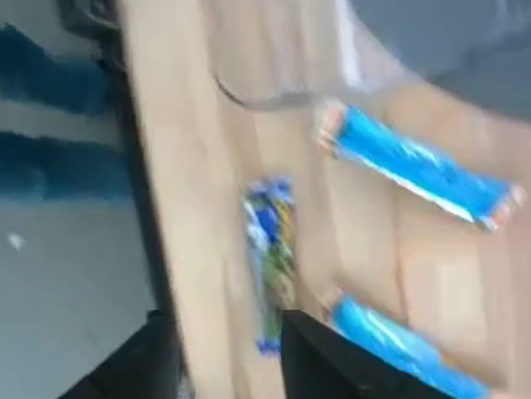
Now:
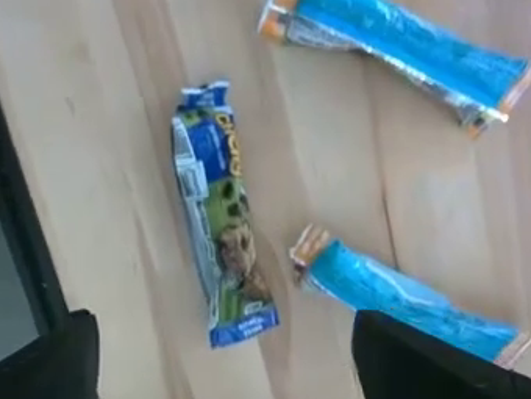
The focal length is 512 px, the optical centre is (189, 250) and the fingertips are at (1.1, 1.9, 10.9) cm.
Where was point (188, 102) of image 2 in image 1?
[257, 193]
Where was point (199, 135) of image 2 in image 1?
[263, 214]
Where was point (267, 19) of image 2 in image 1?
[322, 141]
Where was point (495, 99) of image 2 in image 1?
[483, 213]
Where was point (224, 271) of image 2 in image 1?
[269, 304]
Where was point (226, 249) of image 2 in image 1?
[270, 290]
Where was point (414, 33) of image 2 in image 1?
[416, 162]
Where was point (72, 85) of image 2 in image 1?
[192, 165]
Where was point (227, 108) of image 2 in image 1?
[286, 199]
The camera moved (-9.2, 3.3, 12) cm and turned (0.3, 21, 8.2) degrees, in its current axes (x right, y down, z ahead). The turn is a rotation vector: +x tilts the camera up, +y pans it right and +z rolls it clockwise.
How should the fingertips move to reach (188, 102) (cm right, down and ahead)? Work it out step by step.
Match in image 1: (257, 193)
Lens distortion: small
With the camera's turn undone = (257, 193) rotated by (-0.3, -21, -8.2) degrees = (58, 199)
Shift in x = 58 - 188 = -130 px
Pixels from centre = 58 - 189 = -131 px
Depth = (focal length * move right - pixels from centre * move ahead) / shift = (512 * (-9.2) - (-131) * 12) / (-130) = (-4710.4 - (-1572)) / (-130) = -3138.4 / (-130) = 24.1 cm
Right of the camera = (x - centre x) * depth / focal length = (188 - 189) * 24.1 / 512 = 0.0 cm
Down from the camera = (y - centre y) * depth / focal length = (102 - 250) * 24.1 / 512 = -7.0 cm
Offset = (right, down, depth) - fingertips = (0.0, -7.0, 24.1) - (1.1, 1.9, 10.9) = (-1.1, -8.9, 13.2) cm
Would closing now pinch that exact spot? no
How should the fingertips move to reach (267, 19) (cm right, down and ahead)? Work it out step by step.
Match in image 1: (322, 141)
Lens distortion: small
With the camera's turn undone = (322, 141) rotated by (-0.3, -21, -8.2) degrees = (115, 142)
Shift in x = 115 - 267 = -152 px
Pixels from centre = 115 - 189 = -74 px
Depth = (focal length * move right - pixels from centre * move ahead) / shift = (512 * (-9.2) - (-74) * 12) / (-152) = (-4710.4 - (-888)) / (-152) = -3822.4 / (-152) = 25.1 cm
Right of the camera = (x - centre x) * depth / focal length = (267 - 189) * 25.1 / 512 = 3.8 cm
Down from the camera = (y - centre y) * depth / focal length = (19 - 250) * 25.1 / 512 = -11.3 cm
Offset = (right, down, depth) - fingertips = (3.8, -11.3, 25.1) - (1.1, 1.9, 10.9) = (2.7, -13.2, 14.2) cm
Would closing now pinch that exact spot? no
